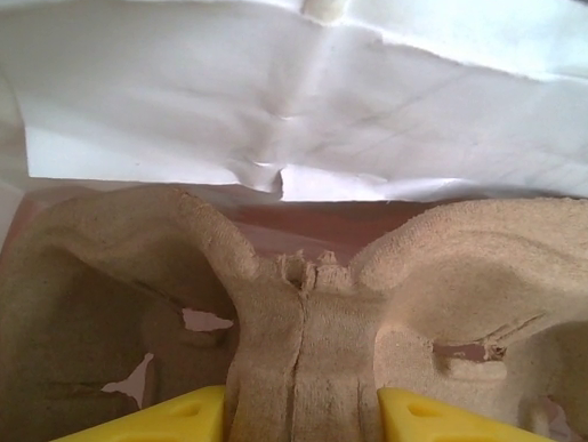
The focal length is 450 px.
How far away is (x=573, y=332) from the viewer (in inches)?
4.65

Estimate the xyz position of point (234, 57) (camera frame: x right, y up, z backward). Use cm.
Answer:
(-0.9, 2.4, -6.8)

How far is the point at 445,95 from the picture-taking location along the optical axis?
74 mm

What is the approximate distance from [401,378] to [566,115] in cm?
6.9

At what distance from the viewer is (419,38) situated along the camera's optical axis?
0.065 m

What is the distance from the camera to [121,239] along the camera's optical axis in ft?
0.312

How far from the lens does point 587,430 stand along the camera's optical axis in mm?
115

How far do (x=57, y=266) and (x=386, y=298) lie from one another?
78 mm

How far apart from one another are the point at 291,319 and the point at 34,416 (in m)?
0.084

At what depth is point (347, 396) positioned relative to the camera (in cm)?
7.3

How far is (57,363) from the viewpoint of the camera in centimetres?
11.6

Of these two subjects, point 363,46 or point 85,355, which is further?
point 85,355

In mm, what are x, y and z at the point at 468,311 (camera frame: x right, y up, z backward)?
(40, -21, -101)

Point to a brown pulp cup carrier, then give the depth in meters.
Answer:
(301, 344), 0.075 meters

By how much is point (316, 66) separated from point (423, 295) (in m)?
0.052

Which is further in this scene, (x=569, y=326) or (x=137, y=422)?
(x=569, y=326)

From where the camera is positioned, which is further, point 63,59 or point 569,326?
point 569,326

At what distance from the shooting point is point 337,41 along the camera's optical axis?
0.213ft
